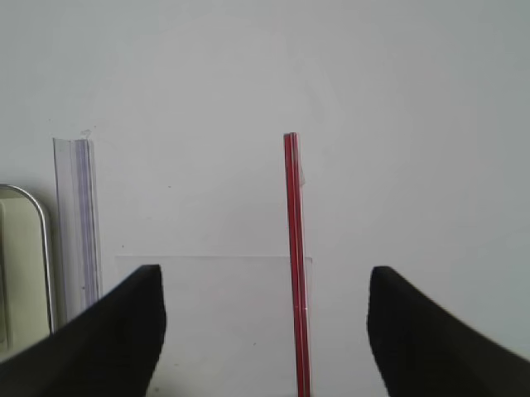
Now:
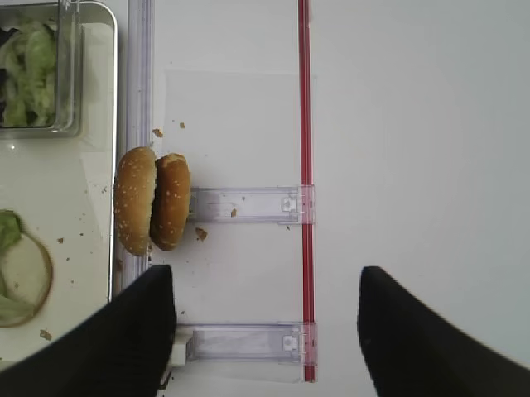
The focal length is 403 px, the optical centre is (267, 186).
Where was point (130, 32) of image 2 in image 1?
[63, 212]
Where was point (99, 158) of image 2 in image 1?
hidden
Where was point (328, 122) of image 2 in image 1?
[328, 314]
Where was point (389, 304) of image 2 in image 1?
on the gripper
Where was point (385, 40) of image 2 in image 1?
[395, 206]
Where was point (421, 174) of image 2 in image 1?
hidden
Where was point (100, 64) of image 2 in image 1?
[27, 256]
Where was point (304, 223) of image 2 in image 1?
out of view
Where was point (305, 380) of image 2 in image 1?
out of view
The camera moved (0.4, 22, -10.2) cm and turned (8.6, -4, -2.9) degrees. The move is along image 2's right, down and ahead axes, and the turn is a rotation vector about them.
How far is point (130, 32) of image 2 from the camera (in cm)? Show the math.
Same point in image 1: (63, 212)
Lens distortion: small
Corrected for the turn = (63, 212) rotated by (-8.6, 4, 2.9) degrees = (91, 262)
Disparity in y = 262 - 32 = 230 px
Pixels from centre = 262 - 186 = 76 px
Depth = (focal length · move down - pixels from centre · move ahead) / disparity = (403 · 22 - 76 · (-10.2)) / 230 = (8866 - (-775.2)) / 230 = 9641.2 / 230 = 41.9 cm
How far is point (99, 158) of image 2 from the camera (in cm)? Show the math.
Same point in image 1: hidden, so can't triangulate
Estimated depth ≈ 41.2 cm
